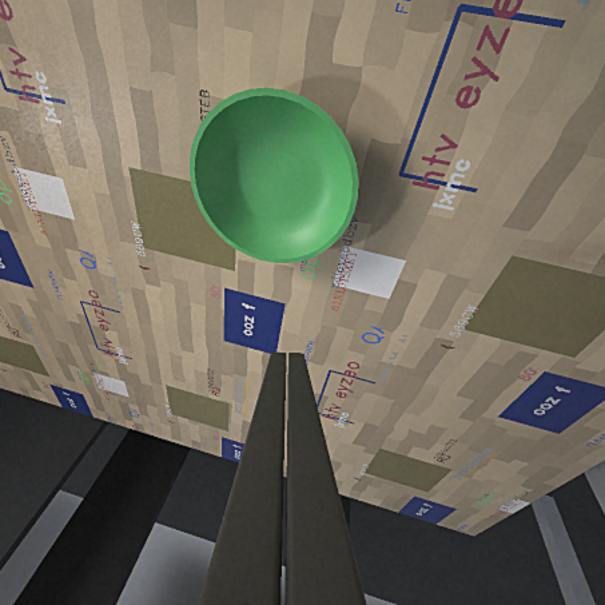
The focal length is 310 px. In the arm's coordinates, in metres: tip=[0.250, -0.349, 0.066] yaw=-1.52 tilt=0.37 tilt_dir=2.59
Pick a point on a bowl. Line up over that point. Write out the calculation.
Bowl: pixel (274, 175)
Spot straight below the gripper: (319, 250)
Offset right in the picture: about -0.029 m
Offset up in the picture: about 0.048 m
Picture right, in the arm's axes = (cos(yaw), sin(yaw)) = (cos(-1.52), sin(-1.52)) = (0.051, -0.999)
Picture up, in the arm's axes = (-sin(yaw), cos(yaw)) = (0.999, 0.051)
Move = offset right * picture right + offset up * picture up = -0.029 * (0.051, -0.999) + 0.048 * (0.999, 0.051) = (0.046, 0.031) m
Target = tip + move = (0.250, -0.349) + (0.046, 0.031) = (0.296, -0.318) m
Length of the move = sqrt(0.046^2 + 0.031^2) = 0.055 m
Already lined up (within 0.02 m)? 0.055 >= 0.02, so no
